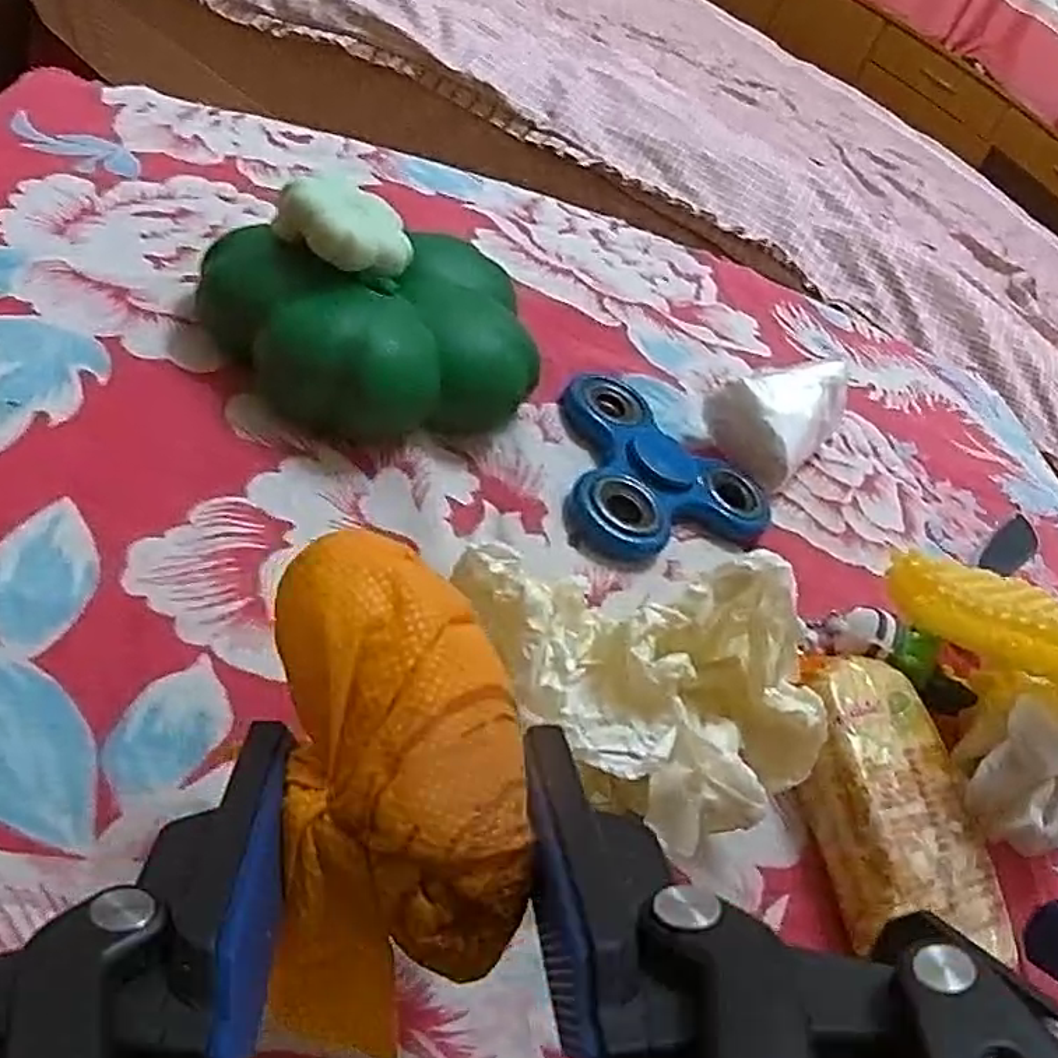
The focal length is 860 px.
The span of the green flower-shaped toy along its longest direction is 4 in.
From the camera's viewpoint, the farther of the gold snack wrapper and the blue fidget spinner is the blue fidget spinner.
